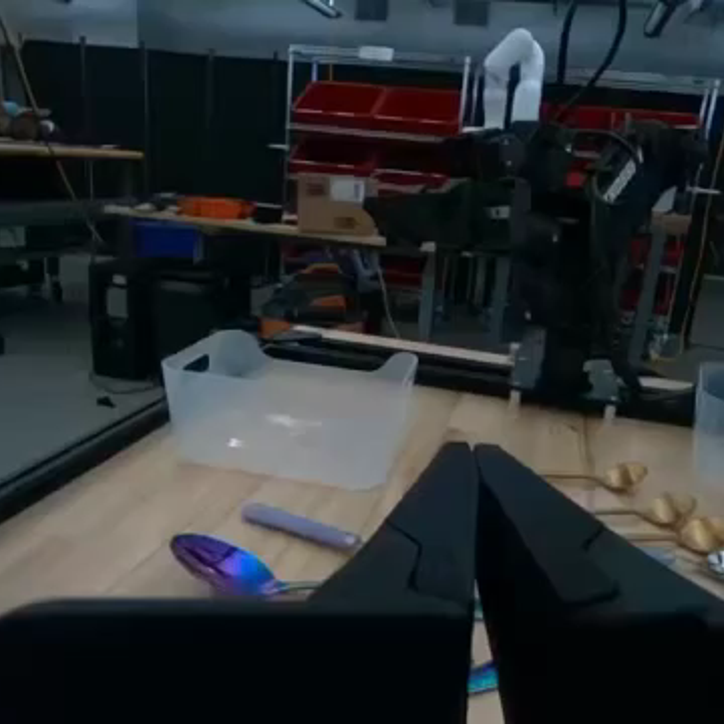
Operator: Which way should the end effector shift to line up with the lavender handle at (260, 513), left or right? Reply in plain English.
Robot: To center on the lavender handle at (260, 513), the arm must translate left.
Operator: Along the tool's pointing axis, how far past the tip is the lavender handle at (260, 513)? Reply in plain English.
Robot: The fingertips would draw even with the lavender handle at (260, 513) after a forward move of 30.4cm.
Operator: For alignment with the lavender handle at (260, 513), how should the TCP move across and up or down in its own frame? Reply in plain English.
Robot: To center the lavender handle at (260, 513) on the tool axis, the gripper moves 12.7cm to the left and 20.1cm down.
